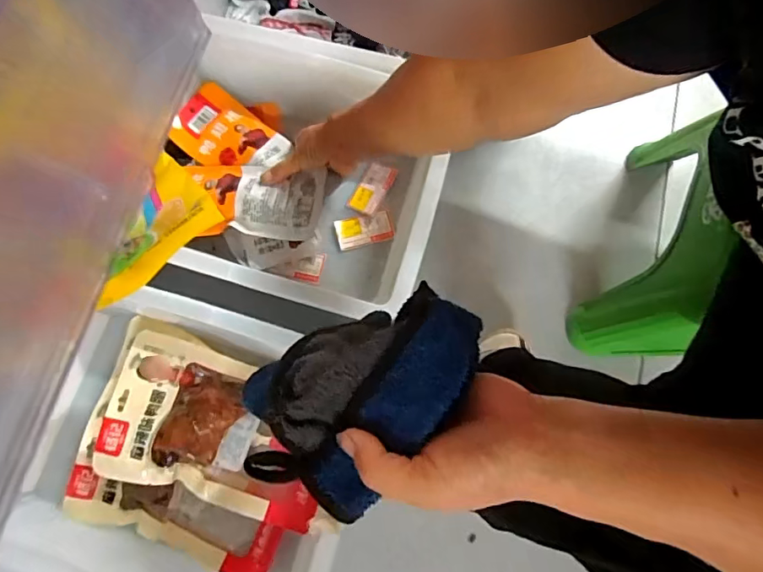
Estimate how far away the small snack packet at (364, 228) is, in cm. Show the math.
Endpoints: (335, 237), (393, 224)
Physical size ≈ 7.6 cm
Size in the image = √((393 − 335)² + (237 − 224)²) = 59 px
Focal length ≈ 500 px
Distance = focal length × physical size ÷ size in the image = 500 × 7.6 ÷ 59 = 64.4 cm
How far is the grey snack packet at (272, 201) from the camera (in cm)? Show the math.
Endpoints: (233, 204), (323, 204)
Physical size ≈ 10.3 cm
Size in the image = 323 − 233 = 90 px
Distance = focal length × physical size ÷ size in the image = 500 × 10.3 ÷ 90 = 57.2 cm
